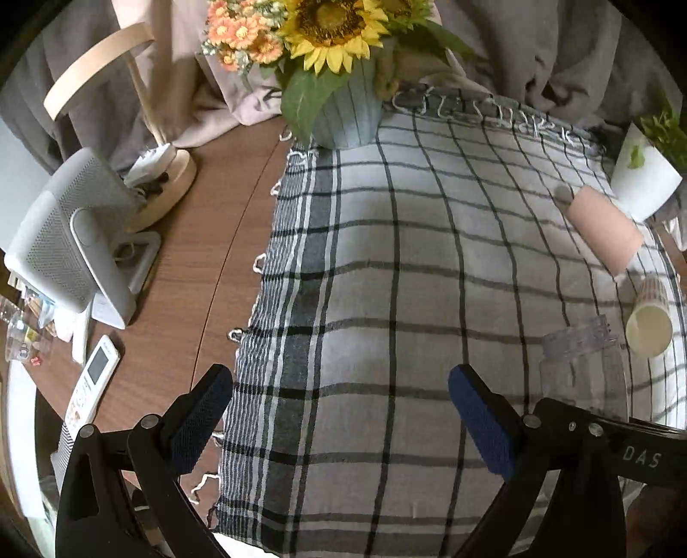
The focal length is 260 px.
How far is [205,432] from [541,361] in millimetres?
250

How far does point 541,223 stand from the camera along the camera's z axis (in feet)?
0.797

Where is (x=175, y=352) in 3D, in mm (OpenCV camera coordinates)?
(-169, 63, 227)

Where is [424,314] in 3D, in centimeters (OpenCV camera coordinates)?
(6.9, 1.9, 21.2)

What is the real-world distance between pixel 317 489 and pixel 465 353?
159 mm

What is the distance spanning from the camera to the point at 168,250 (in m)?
0.292

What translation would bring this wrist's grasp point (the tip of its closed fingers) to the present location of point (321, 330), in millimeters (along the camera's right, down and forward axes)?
(-15, -2, 86)

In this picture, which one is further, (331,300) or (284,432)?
(331,300)

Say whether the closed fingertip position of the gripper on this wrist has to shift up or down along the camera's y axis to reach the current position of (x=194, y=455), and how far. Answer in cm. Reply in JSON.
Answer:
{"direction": "down", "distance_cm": 2.1}

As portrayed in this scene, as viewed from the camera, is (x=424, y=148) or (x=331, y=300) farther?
(x=424, y=148)

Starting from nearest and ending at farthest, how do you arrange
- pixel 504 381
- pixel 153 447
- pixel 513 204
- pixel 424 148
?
1. pixel 153 447
2. pixel 504 381
3. pixel 513 204
4. pixel 424 148

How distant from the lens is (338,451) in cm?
17.2

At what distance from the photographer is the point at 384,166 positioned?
0.303 meters

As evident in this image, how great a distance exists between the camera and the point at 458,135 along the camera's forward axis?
332 millimetres

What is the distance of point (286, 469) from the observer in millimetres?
167

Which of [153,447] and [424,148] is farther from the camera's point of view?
[424,148]

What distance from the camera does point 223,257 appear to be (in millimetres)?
272

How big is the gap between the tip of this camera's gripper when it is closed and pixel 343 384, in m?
0.075

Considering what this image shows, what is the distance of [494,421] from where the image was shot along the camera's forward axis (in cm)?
6.6

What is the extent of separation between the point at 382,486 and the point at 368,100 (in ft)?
1.295

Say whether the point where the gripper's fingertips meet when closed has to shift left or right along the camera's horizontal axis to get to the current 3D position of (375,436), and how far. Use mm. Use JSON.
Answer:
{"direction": "right", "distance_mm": 26}

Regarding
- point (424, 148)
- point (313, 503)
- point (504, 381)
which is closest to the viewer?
point (313, 503)

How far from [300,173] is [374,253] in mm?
160

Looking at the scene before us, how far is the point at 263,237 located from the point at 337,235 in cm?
8.4

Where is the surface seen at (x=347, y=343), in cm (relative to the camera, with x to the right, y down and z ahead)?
(0.5, 4.2, 21.0)

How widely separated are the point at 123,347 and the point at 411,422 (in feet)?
1.066

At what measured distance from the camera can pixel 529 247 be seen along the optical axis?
23.0 cm
